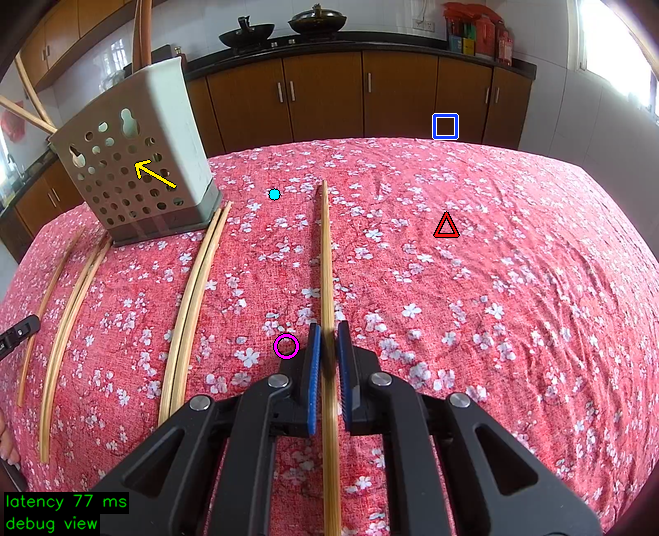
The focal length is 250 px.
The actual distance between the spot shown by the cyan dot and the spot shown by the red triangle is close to 15 cm.
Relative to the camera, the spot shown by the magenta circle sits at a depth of 13 cm.
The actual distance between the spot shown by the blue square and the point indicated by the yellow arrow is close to 155 cm.
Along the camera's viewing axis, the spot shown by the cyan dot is 22 cm out.
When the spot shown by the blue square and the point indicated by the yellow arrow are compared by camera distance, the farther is the spot shown by the blue square.
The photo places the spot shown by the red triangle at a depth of 18 cm.
